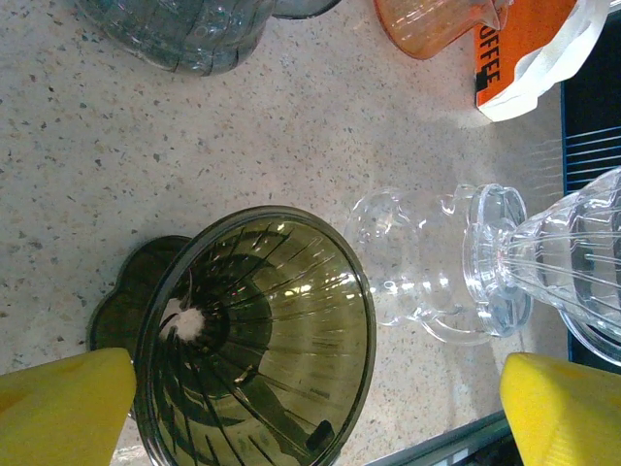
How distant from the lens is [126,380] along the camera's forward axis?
0.298 ft

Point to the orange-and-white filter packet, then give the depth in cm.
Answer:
(519, 52), 40.9 cm

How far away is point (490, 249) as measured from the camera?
21.4cm

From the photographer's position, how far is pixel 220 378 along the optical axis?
0.586ft

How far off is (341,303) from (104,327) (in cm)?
10.5

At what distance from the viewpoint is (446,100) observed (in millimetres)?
406

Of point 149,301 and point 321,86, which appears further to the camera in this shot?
point 321,86

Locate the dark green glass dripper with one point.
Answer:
(254,335)

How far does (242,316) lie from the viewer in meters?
0.196

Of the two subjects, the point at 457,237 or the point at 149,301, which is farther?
the point at 457,237

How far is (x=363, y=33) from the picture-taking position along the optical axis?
315 mm

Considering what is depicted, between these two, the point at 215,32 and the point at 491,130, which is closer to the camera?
the point at 215,32

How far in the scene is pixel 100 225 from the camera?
0.174 metres

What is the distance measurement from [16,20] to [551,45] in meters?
0.447

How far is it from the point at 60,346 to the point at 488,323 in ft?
0.703

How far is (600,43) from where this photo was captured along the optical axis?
72.5 cm

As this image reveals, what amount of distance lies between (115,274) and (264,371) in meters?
0.085

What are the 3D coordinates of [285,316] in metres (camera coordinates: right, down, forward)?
(-0.012, 0.041, 0.186)

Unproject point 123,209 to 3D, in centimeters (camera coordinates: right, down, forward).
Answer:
(-9.0, -1.1, 18.1)
